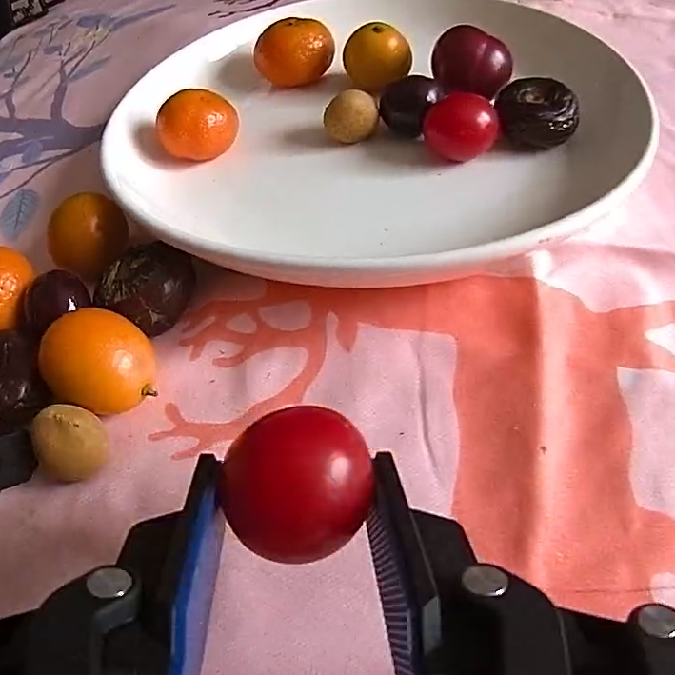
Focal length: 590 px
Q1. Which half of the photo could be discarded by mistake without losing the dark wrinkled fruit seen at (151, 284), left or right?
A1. Right

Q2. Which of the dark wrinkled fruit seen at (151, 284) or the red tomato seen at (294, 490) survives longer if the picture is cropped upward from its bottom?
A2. The dark wrinkled fruit

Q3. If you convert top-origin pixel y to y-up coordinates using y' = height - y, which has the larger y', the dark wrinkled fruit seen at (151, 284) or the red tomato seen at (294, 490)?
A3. The dark wrinkled fruit

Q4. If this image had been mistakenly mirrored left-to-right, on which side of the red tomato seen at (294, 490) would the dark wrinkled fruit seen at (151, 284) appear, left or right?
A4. Right

